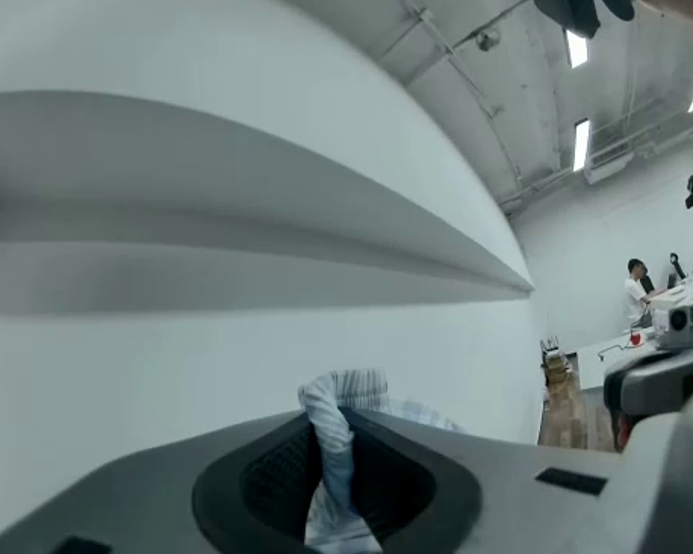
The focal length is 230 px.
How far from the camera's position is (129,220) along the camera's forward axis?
201 millimetres

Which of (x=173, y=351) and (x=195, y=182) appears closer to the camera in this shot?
(x=173, y=351)

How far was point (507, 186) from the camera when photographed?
312.3cm

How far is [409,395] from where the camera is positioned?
422 millimetres

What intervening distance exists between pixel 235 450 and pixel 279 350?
0.228m

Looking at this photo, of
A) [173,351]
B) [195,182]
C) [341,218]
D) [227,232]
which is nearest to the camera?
[173,351]

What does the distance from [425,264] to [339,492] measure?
66.9 centimetres

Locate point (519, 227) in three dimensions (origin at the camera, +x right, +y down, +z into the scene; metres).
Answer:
(3.369, -1.007, 3.935)

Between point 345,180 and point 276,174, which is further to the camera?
point 345,180

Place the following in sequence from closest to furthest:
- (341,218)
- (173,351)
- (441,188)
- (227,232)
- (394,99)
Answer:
(173,351), (227,232), (341,218), (441,188), (394,99)

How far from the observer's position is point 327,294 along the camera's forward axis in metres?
0.371

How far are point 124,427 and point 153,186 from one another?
0.853 feet

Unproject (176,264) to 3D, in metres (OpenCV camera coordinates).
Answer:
(-0.198, -0.019, 0.227)

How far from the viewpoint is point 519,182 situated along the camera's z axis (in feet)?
9.966

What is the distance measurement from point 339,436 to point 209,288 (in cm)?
23.7

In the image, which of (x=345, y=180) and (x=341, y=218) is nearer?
(x=345, y=180)

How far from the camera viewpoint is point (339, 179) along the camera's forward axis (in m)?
0.291

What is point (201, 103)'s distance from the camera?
0.492 ft

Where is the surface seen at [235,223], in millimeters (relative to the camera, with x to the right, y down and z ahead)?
(-156, -79, 300)

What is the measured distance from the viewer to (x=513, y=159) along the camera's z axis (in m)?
2.787

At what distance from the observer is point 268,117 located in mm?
203

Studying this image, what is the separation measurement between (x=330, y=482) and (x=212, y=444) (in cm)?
5.5

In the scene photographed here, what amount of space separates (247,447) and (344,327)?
0.311 m
